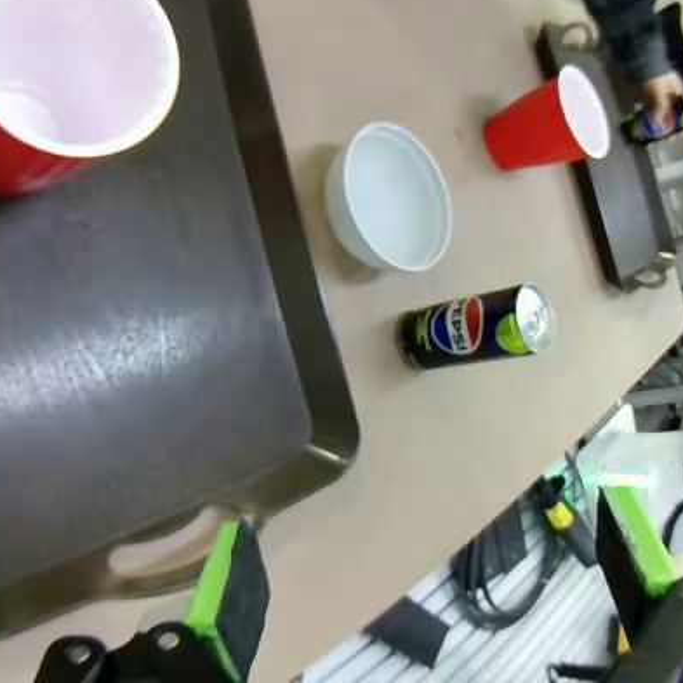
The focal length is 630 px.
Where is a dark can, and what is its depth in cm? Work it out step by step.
Pixel: (508, 322)
Edge pixels: (471, 297), (480, 360)
Apparent size = sqrt((480 - 471)**2 + (360 - 297)**2) = 64 px
Actual size ~ 4.7 cm
Depth = focal length * actual size / apparent size = 630 * 4.7 / 64 = 46.3 cm
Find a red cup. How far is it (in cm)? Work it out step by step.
Pixel: (555, 125)
Edge pixels: (525, 96), (569, 161)
Apparent size = sqrt((569 - 525)**2 + (161 - 96)**2) = 78 px
Actual size ~ 7.9 cm
Depth = focal length * actual size / apparent size = 630 * 7.9 / 78 = 63.8 cm
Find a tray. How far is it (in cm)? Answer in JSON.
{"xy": [98, 357], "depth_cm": 32.8}
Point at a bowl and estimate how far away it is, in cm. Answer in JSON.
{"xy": [388, 204], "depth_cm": 50.6}
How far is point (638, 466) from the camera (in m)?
0.944
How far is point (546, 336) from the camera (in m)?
0.435
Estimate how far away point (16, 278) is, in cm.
29.7
